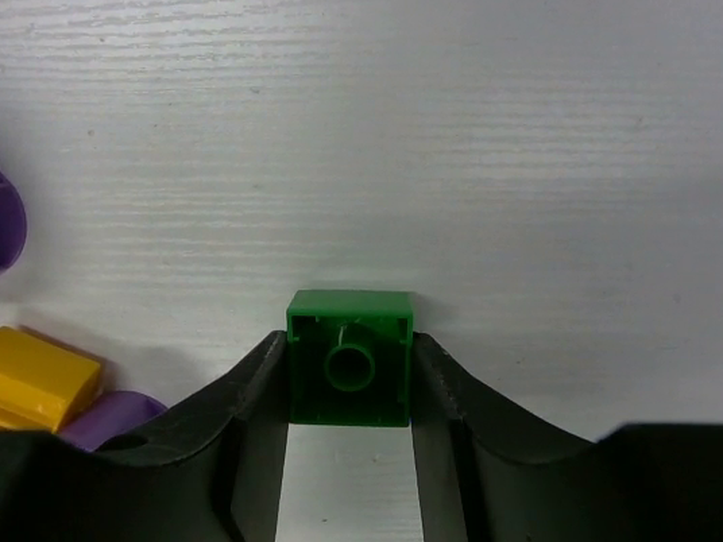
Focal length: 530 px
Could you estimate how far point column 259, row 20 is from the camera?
13.7 cm
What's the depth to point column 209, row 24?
13.8 cm
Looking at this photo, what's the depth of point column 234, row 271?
15.3 cm
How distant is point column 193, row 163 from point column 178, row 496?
10.8 cm
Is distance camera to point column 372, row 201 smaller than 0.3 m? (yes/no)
yes
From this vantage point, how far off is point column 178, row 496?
5.7 cm
